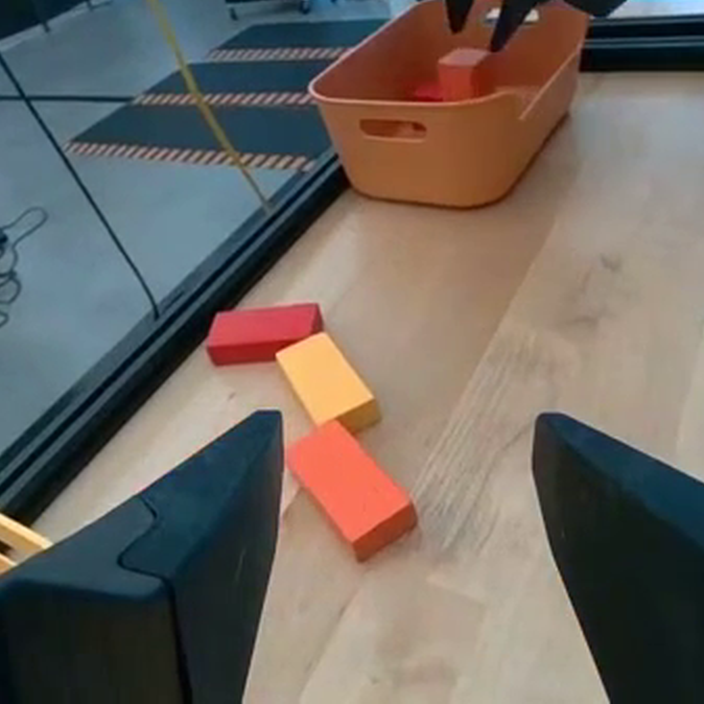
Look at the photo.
**Question:** Quick check: the orange block @ (364, 502) wider than 4.9 cm? Yes or no?
**Answer:** No.

